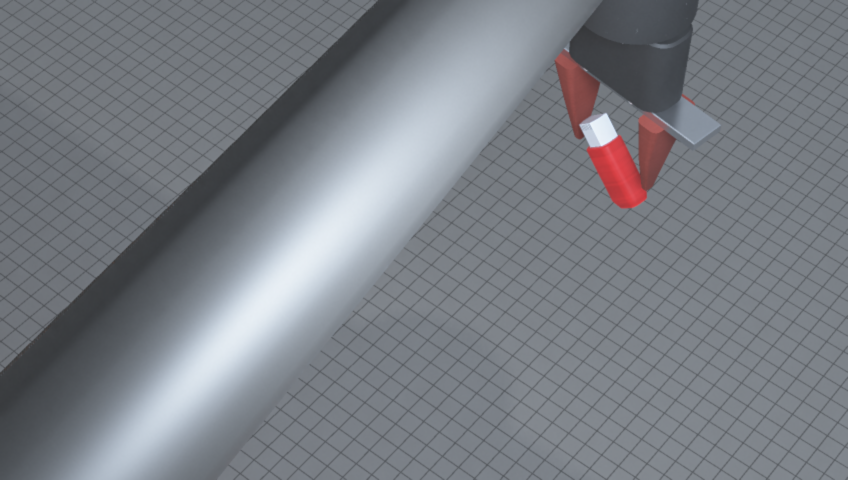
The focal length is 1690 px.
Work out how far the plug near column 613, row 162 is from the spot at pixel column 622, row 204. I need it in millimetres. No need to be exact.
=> 29 millimeters
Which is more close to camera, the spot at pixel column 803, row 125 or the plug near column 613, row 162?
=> the plug near column 613, row 162
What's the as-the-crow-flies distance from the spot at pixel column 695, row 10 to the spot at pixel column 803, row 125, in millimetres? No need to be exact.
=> 1359 millimeters
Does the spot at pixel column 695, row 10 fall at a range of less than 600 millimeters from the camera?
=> no
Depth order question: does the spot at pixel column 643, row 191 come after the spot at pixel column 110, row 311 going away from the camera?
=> yes
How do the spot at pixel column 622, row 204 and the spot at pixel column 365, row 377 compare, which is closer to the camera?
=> the spot at pixel column 622, row 204
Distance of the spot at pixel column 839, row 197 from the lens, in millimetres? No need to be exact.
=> 2107 millimeters
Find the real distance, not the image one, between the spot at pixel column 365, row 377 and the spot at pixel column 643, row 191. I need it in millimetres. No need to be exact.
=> 988 millimeters
